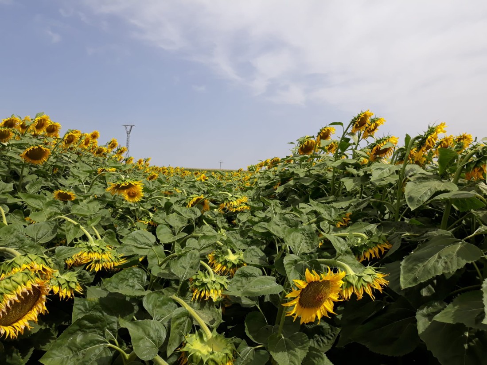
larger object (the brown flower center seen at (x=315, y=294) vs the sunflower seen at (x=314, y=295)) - the sunflower
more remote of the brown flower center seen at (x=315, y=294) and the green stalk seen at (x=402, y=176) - the green stalk
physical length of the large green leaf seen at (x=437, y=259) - 0.3 metres
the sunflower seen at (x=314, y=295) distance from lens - 1.2 metres
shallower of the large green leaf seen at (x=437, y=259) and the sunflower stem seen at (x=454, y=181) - the large green leaf
